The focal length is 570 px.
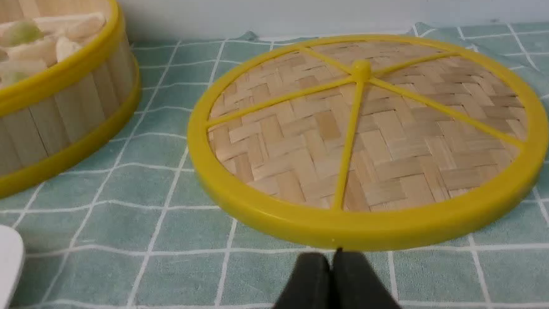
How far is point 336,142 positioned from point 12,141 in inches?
8.02

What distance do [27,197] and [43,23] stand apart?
0.19 meters

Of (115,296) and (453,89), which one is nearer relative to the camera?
(115,296)

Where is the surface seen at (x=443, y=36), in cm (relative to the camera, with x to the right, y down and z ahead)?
(15.2, -10.6, 50.2)

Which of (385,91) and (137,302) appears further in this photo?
(385,91)

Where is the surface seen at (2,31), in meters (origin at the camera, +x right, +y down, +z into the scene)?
(-0.230, -0.105, 0.492)

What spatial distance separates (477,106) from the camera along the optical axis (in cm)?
37.6

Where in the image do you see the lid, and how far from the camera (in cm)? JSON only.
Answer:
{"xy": [369, 138], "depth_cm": 35.7}

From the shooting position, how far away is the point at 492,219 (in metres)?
0.32

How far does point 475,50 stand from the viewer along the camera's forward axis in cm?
47.6

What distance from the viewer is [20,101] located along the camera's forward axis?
35.5cm

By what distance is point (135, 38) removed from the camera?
0.55m

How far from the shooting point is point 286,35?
53.6 cm

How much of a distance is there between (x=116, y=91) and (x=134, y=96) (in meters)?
0.03

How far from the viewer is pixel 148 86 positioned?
1.580 ft

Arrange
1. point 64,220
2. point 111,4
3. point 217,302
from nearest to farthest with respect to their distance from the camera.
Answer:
point 217,302 < point 64,220 < point 111,4

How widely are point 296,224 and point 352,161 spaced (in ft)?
0.19

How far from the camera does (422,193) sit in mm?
316
